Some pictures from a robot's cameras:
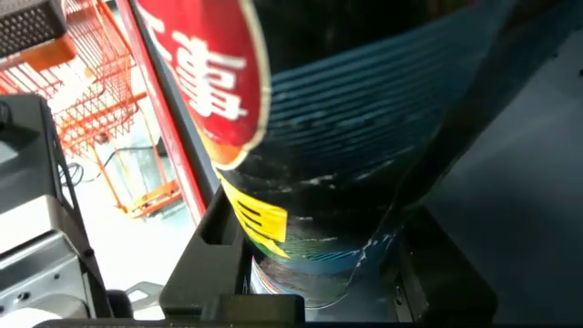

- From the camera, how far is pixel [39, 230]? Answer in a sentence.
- That's 0.340 m.
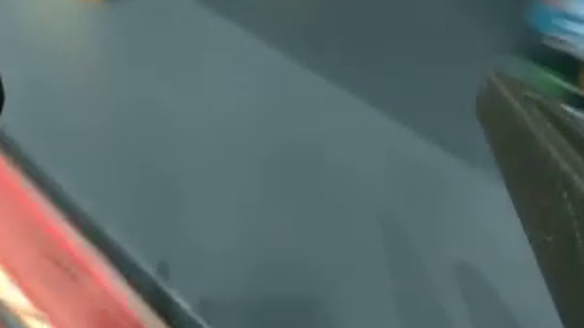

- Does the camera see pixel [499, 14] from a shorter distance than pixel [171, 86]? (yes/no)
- No
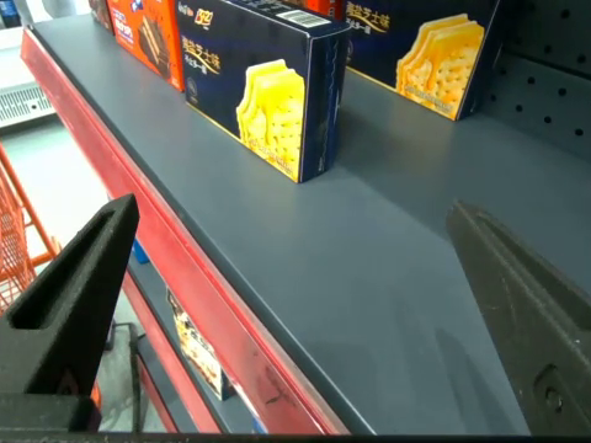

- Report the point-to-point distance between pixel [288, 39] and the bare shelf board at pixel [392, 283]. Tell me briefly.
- Approximately 0.181 m.
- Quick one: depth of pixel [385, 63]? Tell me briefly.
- Approximately 0.441 m.
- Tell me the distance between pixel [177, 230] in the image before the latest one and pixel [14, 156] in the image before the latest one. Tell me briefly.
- approx 0.089 m
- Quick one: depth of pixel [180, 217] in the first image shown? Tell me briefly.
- Roughly 1.249 m from the viewpoint.
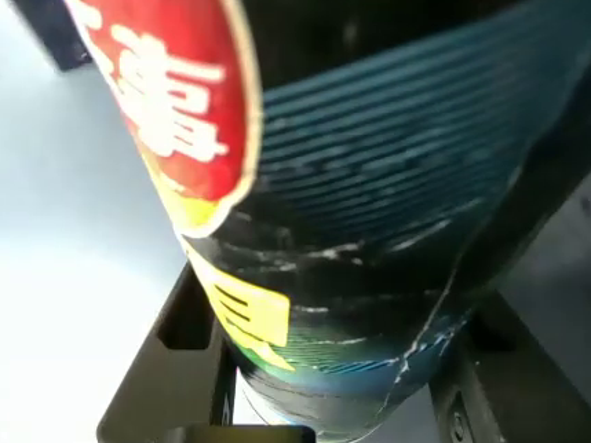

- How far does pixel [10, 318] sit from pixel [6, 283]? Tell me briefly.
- Around 0.022 m, point to point.
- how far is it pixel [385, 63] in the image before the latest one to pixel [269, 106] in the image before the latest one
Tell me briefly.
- Estimated: 0.183 m.
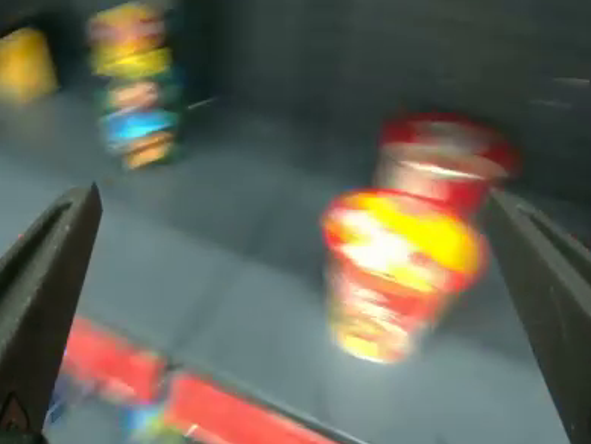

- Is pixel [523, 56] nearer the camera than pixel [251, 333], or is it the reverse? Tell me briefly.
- Pixel [251, 333], by the look of it.
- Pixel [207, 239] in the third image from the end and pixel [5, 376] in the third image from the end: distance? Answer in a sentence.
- I get 0.222 m.
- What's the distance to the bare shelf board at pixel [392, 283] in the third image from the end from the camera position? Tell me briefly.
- About 0.263 m from the camera.
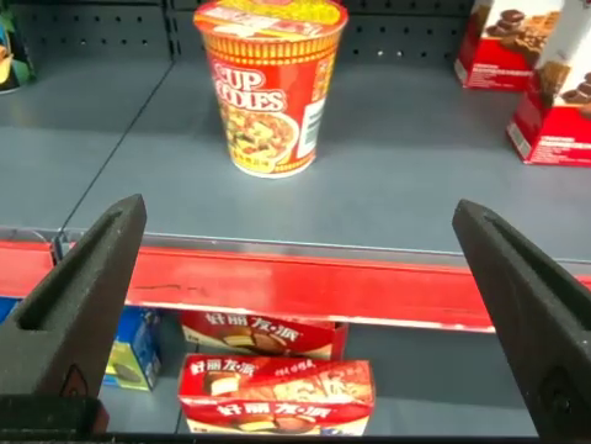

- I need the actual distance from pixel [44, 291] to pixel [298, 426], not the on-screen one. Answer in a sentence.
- It's about 0.510 m.
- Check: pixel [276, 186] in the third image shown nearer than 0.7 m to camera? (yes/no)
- Yes
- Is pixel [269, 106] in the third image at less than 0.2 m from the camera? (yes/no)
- No
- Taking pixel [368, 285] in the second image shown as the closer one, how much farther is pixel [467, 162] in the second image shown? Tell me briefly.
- 0.045 m more distance.
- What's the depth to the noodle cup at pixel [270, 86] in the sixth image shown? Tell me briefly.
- Roughly 0.249 m.
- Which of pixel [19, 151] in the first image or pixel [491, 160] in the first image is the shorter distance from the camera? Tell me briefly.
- pixel [491, 160] in the first image
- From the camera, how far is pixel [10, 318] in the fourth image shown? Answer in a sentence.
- That's 0.248 m.
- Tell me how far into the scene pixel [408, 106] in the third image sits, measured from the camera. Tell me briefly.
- Looks like 0.432 m.
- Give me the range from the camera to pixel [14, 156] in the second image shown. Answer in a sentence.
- It's 0.272 m away.
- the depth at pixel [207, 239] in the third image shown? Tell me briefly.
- About 0.284 m from the camera.
